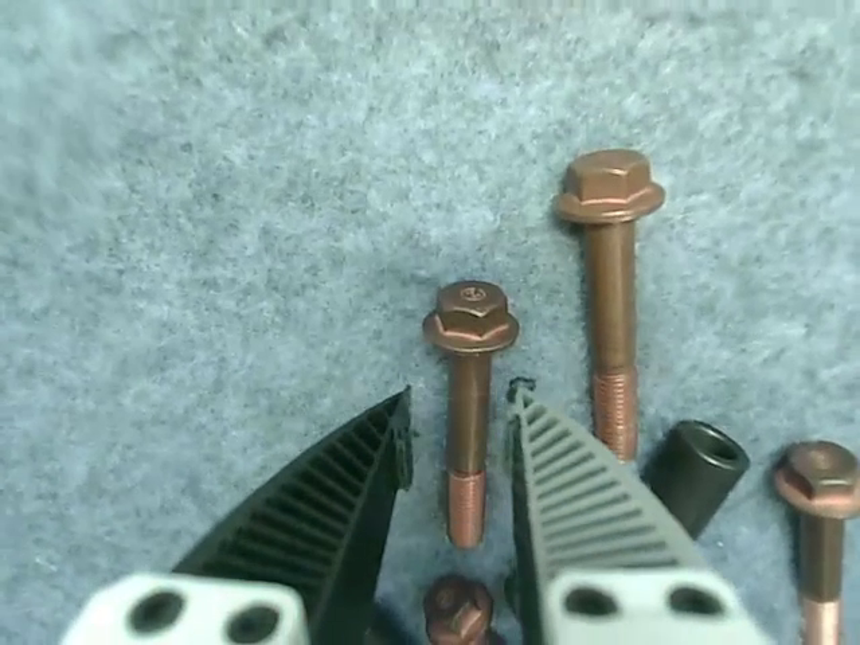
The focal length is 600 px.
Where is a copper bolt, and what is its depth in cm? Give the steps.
Position in the image: (458, 604)
Endpoints: (425, 610), (492, 610)
Span in the image = 492 − 425 = 67 px
Physical span ≈ 1.8 cm
Distance = focal length × physical span ÷ span in the image = 600 × 1.8 ÷ 67 = 16.1 cm
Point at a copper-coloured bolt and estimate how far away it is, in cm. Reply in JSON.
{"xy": [470, 323], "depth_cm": 12.7}
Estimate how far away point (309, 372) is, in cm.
14.6
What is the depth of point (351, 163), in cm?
12.8
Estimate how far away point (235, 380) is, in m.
0.148
